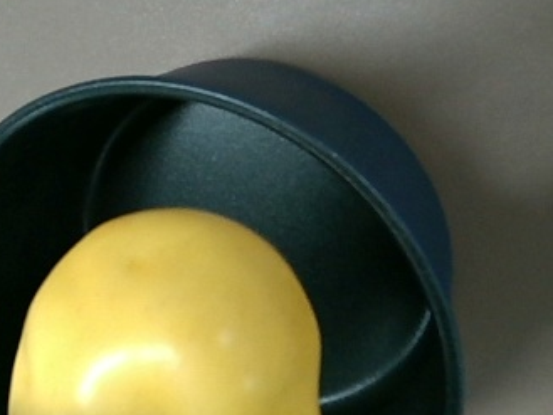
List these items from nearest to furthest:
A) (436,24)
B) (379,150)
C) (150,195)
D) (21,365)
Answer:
(21,365)
(379,150)
(436,24)
(150,195)

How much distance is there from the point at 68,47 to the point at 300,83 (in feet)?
0.362

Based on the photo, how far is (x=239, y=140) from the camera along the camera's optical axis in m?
0.231

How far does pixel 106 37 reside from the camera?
0.852 ft

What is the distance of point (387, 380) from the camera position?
9.62 inches

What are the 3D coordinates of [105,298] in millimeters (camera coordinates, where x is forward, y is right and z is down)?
(115, -31, 16)

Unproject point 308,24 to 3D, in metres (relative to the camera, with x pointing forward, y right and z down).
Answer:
(0.235, 0.011, -0.066)

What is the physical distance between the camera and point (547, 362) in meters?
0.248

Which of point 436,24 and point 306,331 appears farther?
point 436,24

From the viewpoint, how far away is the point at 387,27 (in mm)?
228

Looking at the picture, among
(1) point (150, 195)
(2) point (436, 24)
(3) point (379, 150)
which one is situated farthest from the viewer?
(1) point (150, 195)

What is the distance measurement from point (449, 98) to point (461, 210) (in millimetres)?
41

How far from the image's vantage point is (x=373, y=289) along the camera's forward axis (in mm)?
241

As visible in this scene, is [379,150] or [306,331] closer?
[306,331]

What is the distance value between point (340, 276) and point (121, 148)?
0.094 m

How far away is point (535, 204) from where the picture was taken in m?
0.232

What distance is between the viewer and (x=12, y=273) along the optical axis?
22.5cm

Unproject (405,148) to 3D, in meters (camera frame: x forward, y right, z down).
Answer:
(0.232, 0.045, -0.021)

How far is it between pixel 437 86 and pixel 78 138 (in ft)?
0.413

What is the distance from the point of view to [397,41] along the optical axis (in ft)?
0.750

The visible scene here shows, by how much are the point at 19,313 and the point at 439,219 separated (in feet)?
0.499

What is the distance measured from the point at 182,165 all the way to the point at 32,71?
3.61 inches

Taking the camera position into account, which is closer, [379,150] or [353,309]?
[379,150]
